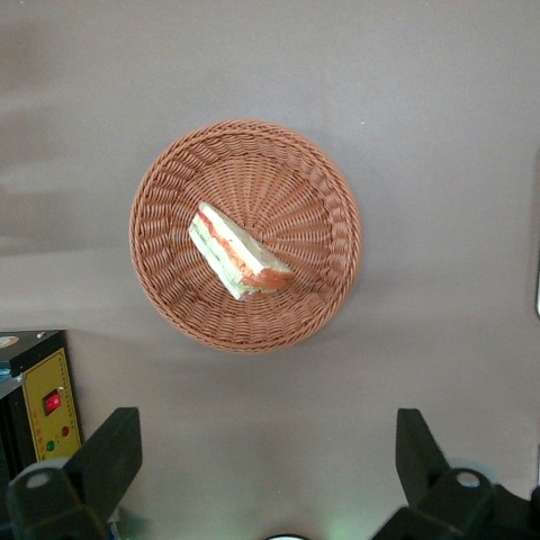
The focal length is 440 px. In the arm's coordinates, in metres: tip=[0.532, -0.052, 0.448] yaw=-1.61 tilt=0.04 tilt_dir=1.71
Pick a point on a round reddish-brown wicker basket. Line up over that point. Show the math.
Round reddish-brown wicker basket: at (268, 177)
Going straight down, the gripper lands at: (306, 258)
Gap right in the picture: about -0.049 m
Gap up in the picture: about 0.109 m
Picture right, in the arm's axes = (cos(yaw), sin(yaw)) = (cos(-1.61), sin(-1.61)) = (-0.039, -0.999)
Picture up, in the arm's axes = (-sin(yaw), cos(yaw)) = (0.999, -0.039)
Move = gap right * picture right + gap up * picture up = -0.049 * (-0.039, -0.999) + 0.109 * (0.999, -0.039) = (0.111, 0.045) m
New position = tip + move = (0.532, -0.052) + (0.111, 0.045) = (0.643, -0.007) m
Distance to move = sqrt(0.111^2 + 0.045^2) = 0.120 m
Already lined up (within 0.02 m)? 0.120 >= 0.02, so no
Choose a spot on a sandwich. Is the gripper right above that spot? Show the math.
Sandwich: at (250, 270)
Going straight down, the gripper lands at: (306, 258)
Gap right in the picture: about -0.060 m
Gap up in the picture: about 0.002 m
Picture right, in the arm's axes = (cos(yaw), sin(yaw)) = (cos(-1.61), sin(-1.61)) = (-0.039, -0.999)
Picture up, in the arm's axes = (-sin(yaw), cos(yaw)) = (0.999, -0.039)
Move = gap right * picture right + gap up * picture up = -0.060 * (-0.039, -0.999) + 0.002 * (0.999, -0.039) = (0.004, 0.060) m
New position = tip + move = (0.532, -0.052) + (0.004, 0.060) = (0.536, 0.008) m
Distance to move = sqrt(0.004^2 + 0.060^2) = 0.060 m
Lined up (within 0.02 m)? 0.060 >= 0.02, so no
